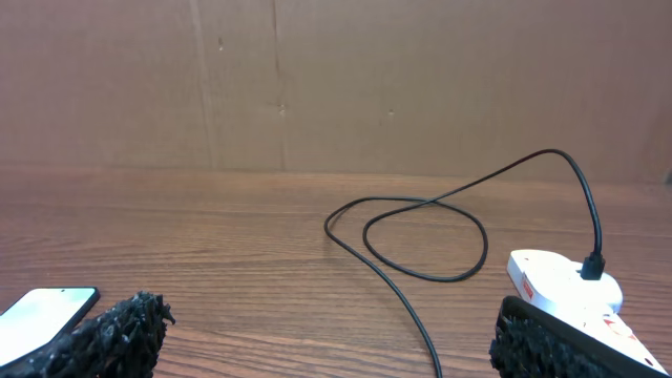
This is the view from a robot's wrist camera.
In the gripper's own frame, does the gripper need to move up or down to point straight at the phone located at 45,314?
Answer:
Shift down.
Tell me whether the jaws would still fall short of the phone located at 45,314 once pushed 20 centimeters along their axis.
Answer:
No.
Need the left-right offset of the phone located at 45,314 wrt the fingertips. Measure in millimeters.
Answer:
From here, 277 millimeters to the left.
